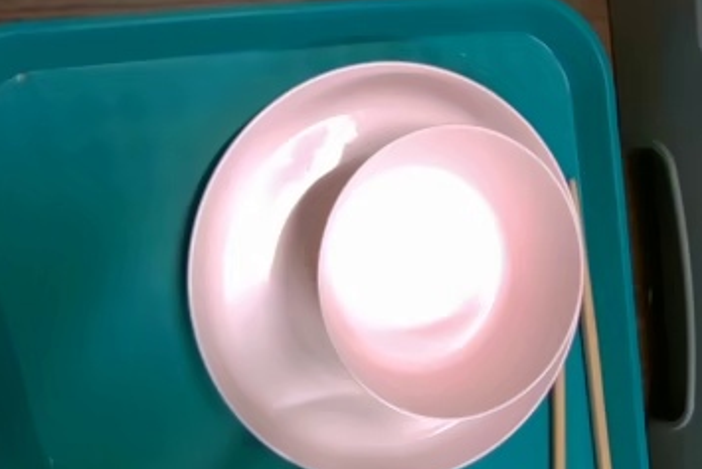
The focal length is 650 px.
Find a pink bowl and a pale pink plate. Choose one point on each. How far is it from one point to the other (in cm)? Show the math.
Pink bowl: pixel (449, 281), depth: about 30.5 cm
Pale pink plate: pixel (295, 396), depth: about 28.3 cm
Offset across the image: about 8.7 cm
Depth offset = 30.5 - 28.3 = 2.2 cm
Straight-line distance = sqrt(offset across the image^2 + depth offset^2) = sqrt(8.7^2 + 2.2^2) = 9.0 cm
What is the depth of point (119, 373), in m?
0.268
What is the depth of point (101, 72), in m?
0.252
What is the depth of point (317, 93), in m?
0.263
